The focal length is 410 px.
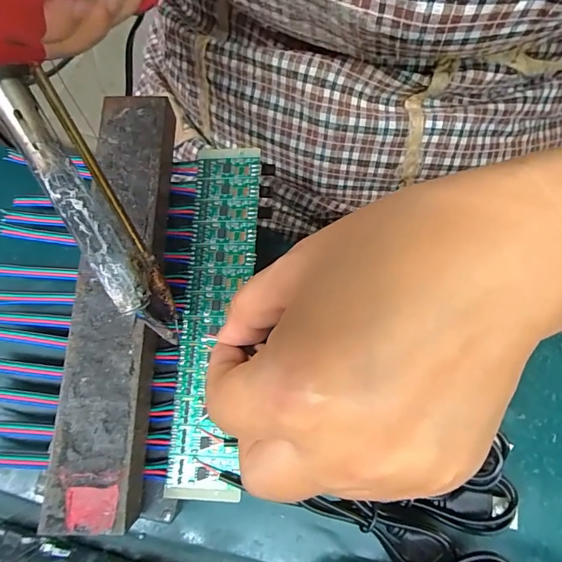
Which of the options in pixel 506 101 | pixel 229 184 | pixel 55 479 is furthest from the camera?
pixel 506 101

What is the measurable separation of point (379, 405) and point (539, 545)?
0.505 feet

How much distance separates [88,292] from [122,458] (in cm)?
6.9

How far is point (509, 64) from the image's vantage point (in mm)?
223

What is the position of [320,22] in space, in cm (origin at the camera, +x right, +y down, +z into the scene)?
(1.9, -12.3, 19.5)

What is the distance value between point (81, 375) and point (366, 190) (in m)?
0.207

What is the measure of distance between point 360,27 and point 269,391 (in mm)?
156

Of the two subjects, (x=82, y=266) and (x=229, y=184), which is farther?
(x=229, y=184)

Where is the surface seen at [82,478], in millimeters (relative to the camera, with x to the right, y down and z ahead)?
(-75, 74, 155)

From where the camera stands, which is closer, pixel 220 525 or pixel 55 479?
pixel 55 479

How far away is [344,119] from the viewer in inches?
9.70

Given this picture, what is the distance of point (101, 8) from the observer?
0.588 ft

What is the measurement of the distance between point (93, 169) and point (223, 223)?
0.066 m

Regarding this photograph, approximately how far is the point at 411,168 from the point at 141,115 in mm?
162

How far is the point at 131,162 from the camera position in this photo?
7.55 inches

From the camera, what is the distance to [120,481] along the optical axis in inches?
6.09

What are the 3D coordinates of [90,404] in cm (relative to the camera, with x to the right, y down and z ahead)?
(-7.5, 4.8, 16.2)

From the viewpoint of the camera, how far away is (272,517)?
0.186 meters

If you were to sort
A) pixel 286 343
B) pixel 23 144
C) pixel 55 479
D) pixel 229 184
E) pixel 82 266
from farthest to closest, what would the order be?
pixel 229 184 > pixel 82 266 > pixel 55 479 > pixel 23 144 > pixel 286 343

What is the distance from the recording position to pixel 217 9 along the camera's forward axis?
26.1 centimetres

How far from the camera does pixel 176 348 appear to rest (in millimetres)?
188

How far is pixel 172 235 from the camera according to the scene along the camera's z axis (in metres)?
0.204
